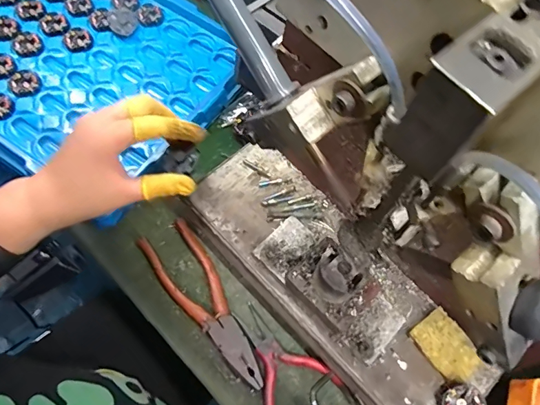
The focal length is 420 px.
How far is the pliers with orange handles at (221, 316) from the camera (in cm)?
38.1
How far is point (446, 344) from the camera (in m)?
0.334
